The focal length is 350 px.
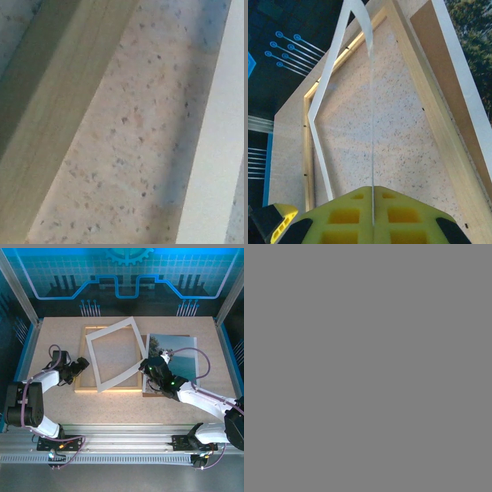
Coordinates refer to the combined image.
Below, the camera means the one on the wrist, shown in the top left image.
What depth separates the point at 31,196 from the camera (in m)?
0.104

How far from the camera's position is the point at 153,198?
0.164 meters

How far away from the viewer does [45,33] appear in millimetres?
102

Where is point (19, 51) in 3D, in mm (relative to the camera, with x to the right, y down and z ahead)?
(-32, -22, 106)

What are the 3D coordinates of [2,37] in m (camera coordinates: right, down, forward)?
(-0.038, -0.027, 0.104)

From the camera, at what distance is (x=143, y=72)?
14.3 centimetres

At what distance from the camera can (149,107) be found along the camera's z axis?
0.149m

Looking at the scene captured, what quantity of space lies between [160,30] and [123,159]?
0.057m

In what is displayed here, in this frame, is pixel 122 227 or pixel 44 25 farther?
pixel 122 227

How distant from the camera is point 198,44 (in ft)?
0.524

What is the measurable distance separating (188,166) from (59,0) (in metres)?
0.106

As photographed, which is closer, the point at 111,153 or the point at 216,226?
the point at 111,153

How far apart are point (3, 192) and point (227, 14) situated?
13.2 centimetres

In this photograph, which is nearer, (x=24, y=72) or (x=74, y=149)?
(x=24, y=72)

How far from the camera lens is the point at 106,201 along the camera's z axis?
0.147m

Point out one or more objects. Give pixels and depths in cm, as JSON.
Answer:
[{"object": "wooden rail", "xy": [56, 95], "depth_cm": 10.2}]

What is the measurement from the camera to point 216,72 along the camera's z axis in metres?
0.169

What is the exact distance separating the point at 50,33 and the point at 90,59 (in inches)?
0.60
